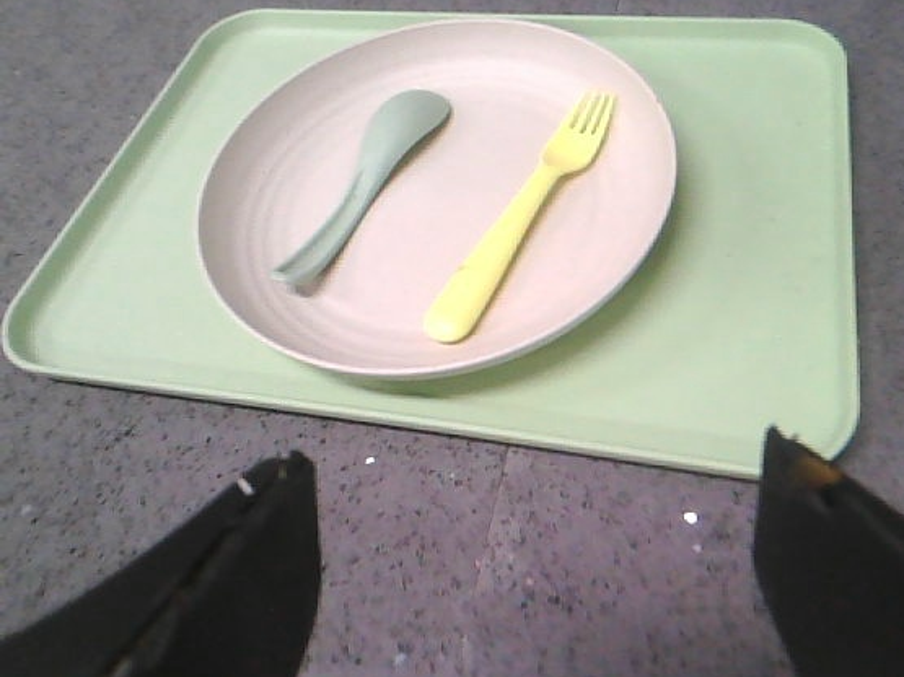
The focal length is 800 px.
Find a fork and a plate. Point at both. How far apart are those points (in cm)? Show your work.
Fork: at (577, 139), depth ≈ 40.8 cm
Plate: at (512, 74), depth ≈ 44.2 cm
Gap in the image plane ≈ 5.4 cm
Depth gap = 44.2 - 40.8 = 3.4 cm
Distance = √(gap in the image plane² + depth gap²) = √(5.4² + 3.4²) = 6.4 cm
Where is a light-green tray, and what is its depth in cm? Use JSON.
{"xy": [728, 340], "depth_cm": 33.4}
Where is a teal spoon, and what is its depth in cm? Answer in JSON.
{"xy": [411, 114], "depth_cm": 42.1}
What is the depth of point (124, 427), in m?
0.352
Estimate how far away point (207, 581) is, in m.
0.082
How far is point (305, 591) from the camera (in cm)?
11.0
